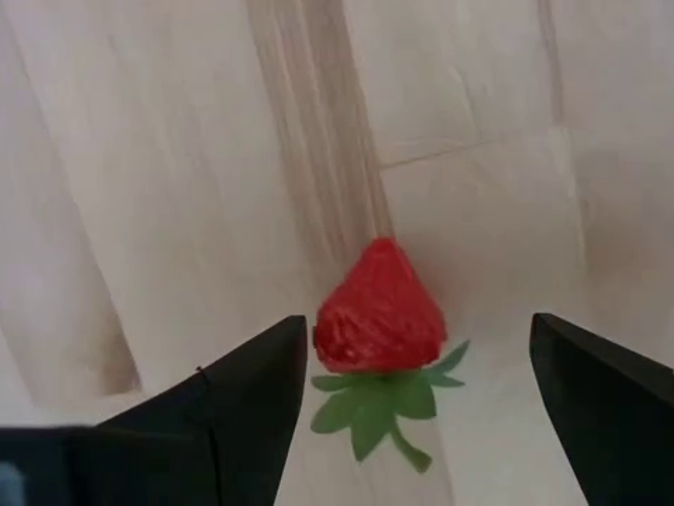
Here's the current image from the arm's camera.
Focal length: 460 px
1. Distance of the strawberry near <378, 312> from the lens?
Options: 10.2 centimeters | 14.6 centimeters
10.2 centimeters
2. the camera and point <607, 127> more than 20 centimeters apart?
Options: Yes | No
No
3. Range to point <243, 347>?
Options: 5.1 centimeters | 3.0 centimeters | 8.6 centimeters | 1.8 centimeters
8.6 centimeters
4. Check whether point <375, 368> lies at a greater depth than point <59, 277>.
Options: No | Yes
No
5. Let me know the depth of point <256, 93>.
Options: 24.3 centimeters | 12.1 centimeters
12.1 centimeters
